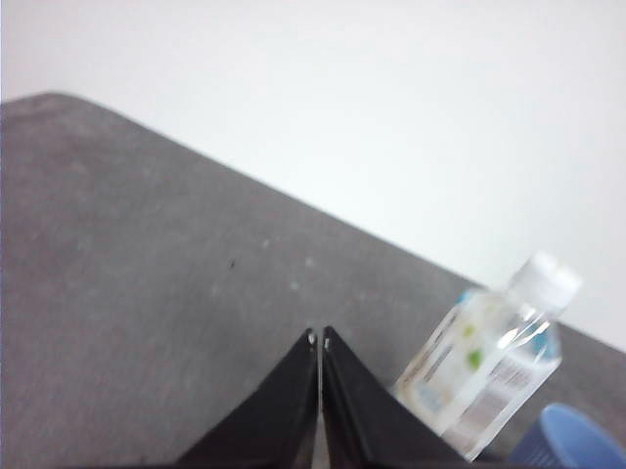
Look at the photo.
If the picture were flipped upside down, would the blue cup @ (577,442) be above the bottle @ (492,351)?
Options: yes | no
Answer: yes
Which side of the frame should the arm head for if it wants to touch the blue cup @ (577,442): right or left?
Options: right | left
Answer: right
Rotate the picture 90 degrees clockwise: which edge, top or bottom, is the blue cup @ (577,442) now closer to?
Options: bottom | top
Answer: bottom
